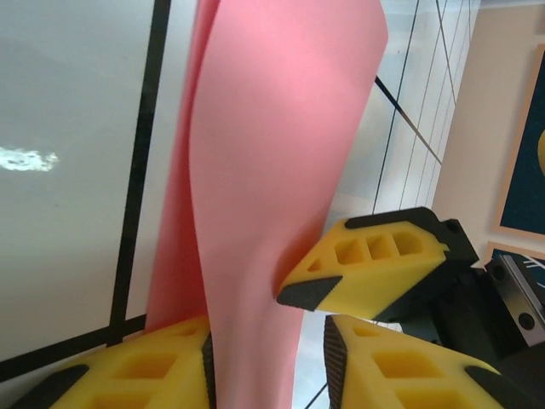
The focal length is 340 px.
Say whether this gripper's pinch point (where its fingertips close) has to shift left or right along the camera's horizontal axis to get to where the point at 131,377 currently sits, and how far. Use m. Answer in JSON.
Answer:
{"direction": "left", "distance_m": 0.029}

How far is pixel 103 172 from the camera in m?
0.064

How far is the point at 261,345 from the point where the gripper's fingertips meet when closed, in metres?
0.041

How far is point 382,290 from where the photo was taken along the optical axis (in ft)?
0.458

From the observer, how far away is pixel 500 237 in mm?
593

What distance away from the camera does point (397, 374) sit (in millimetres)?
71

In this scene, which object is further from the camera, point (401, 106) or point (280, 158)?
point (401, 106)

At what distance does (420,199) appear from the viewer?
17.22 inches

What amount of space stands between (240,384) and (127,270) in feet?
0.223

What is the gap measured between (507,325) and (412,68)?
19.2cm

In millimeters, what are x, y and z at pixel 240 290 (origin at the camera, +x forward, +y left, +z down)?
(110, 10, 28)

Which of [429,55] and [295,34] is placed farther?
[429,55]

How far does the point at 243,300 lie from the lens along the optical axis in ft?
0.367

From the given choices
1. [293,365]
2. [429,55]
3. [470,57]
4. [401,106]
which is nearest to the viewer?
[293,365]

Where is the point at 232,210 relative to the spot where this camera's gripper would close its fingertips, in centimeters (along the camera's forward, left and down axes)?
(0.5, 1.3, -3.3)

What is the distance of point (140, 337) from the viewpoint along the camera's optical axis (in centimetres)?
7.5

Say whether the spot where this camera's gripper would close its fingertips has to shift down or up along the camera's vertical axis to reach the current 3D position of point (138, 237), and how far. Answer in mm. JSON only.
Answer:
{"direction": "up", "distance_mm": 27}

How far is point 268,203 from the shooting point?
115 millimetres

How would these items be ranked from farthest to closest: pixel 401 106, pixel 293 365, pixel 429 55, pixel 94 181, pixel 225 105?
pixel 429 55 → pixel 401 106 → pixel 293 365 → pixel 225 105 → pixel 94 181

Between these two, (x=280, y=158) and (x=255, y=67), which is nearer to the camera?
(x=255, y=67)

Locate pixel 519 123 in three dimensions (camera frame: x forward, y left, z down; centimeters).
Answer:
(58.4, -43.5, -14.6)

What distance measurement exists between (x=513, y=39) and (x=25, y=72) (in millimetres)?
764

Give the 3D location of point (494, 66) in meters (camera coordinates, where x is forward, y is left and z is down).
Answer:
(0.601, -0.403, -0.253)

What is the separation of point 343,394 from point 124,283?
0.053 meters

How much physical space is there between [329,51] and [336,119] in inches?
1.15

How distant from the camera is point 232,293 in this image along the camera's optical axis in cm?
10.6

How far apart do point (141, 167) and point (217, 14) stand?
1.60 inches
